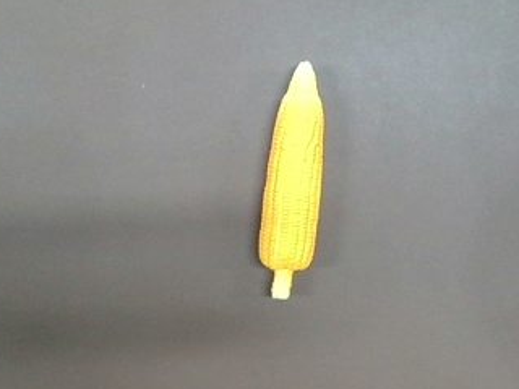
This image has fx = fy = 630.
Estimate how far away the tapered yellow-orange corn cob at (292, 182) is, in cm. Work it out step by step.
Actual size ≈ 20.9 cm
Endpoints: (281, 298), (305, 62)
Size in the image = √((305 - 281)² + (298 - 62)²) = 237 px
Distance from the camera = focal length · actual size / size in the image = 630 · 20.9 / 237 = 55.6 cm
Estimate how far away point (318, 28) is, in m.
0.550
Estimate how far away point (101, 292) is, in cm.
60.7
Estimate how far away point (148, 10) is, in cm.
54.7
